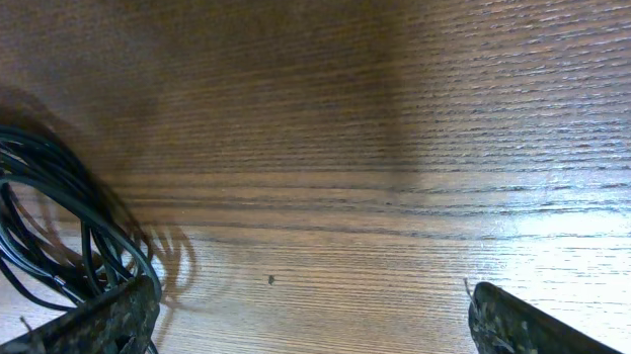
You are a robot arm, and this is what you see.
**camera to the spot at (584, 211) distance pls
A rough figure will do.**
114 mm.

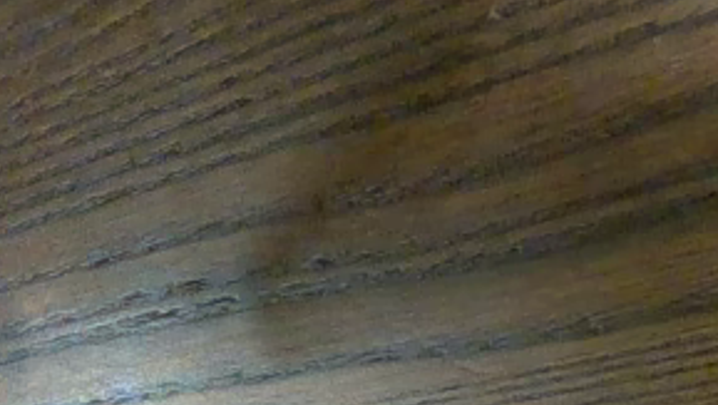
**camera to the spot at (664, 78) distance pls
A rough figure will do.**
74 mm.

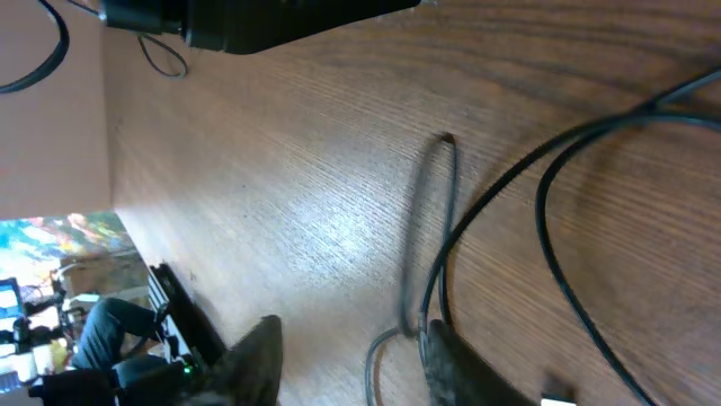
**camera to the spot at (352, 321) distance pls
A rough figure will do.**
231 mm.

